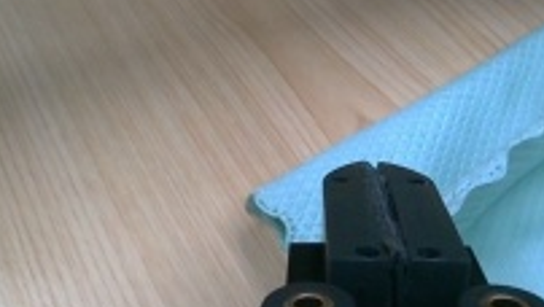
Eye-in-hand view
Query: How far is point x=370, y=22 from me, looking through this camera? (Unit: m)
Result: 0.201 meters
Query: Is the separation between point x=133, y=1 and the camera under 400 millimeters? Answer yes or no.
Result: yes
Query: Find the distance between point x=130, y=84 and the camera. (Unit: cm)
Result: 18.6 centimeters
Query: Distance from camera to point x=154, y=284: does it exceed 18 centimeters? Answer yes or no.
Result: no
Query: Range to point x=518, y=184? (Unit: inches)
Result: 6.0 inches
